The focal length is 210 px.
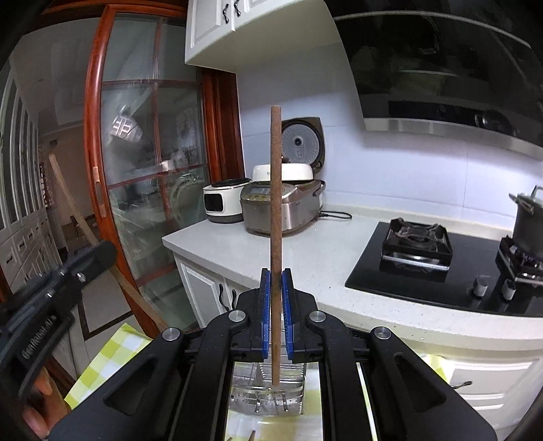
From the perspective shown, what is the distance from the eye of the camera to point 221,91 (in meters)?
1.058

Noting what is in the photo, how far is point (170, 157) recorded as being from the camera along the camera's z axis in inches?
37.65

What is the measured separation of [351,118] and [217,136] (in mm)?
762

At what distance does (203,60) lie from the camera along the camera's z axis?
0.757 metres

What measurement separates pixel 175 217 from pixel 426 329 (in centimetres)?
114.3

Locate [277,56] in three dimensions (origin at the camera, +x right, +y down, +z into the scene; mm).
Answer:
(22, -864, 821)

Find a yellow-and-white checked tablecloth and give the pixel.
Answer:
(108, 359)

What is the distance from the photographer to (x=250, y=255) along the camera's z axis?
0.634m

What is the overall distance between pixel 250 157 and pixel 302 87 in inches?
19.70

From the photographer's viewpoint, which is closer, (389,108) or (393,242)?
(393,242)

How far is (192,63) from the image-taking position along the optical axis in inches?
29.65

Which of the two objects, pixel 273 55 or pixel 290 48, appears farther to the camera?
pixel 273 55

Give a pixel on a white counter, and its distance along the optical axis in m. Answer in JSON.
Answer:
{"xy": [305, 251], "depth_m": 0.627}

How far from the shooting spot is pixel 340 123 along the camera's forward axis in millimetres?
805

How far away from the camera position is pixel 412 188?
71.0cm

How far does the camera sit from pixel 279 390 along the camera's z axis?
18.9cm

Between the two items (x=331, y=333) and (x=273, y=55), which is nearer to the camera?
(x=331, y=333)

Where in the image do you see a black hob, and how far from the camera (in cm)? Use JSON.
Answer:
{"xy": [417, 244], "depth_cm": 46.8}

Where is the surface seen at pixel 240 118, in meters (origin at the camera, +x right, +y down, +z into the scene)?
(-0.191, -0.622, 1.113)

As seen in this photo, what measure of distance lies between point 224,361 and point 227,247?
2.185 ft
